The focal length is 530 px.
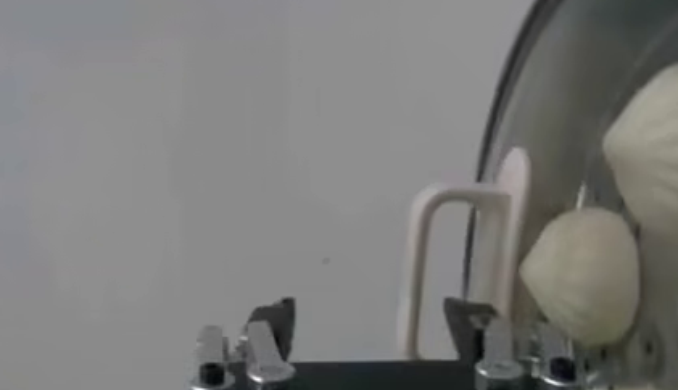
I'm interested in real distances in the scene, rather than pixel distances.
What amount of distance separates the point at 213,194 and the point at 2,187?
208mm

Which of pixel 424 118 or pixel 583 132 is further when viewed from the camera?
pixel 424 118

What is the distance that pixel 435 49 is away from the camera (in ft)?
1.679

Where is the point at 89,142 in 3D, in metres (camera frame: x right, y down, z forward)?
(-0.245, -0.051, 0.518)

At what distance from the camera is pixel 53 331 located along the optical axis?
543mm

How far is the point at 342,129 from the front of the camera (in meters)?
0.522

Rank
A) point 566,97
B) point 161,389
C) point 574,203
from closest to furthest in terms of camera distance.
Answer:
point 566,97
point 574,203
point 161,389

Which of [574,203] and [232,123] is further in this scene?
[232,123]

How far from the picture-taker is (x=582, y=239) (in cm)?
29.4

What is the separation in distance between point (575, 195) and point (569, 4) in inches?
4.95

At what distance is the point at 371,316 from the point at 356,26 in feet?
0.960

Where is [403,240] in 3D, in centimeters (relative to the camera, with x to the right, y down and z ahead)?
(6.6, 4.7, 54.2)

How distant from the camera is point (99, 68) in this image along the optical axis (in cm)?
50.8

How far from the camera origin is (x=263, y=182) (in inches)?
20.81

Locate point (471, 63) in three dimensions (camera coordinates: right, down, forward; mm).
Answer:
(129, -128, 512)

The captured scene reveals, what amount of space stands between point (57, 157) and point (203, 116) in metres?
0.150

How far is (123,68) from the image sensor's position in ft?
1.671

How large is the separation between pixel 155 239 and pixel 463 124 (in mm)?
328

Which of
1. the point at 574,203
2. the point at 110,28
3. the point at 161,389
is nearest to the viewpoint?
the point at 574,203

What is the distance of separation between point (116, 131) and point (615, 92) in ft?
1.430

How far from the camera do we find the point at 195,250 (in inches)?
21.18

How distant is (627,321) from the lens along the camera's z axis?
0.278 metres

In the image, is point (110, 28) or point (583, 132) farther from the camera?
point (110, 28)
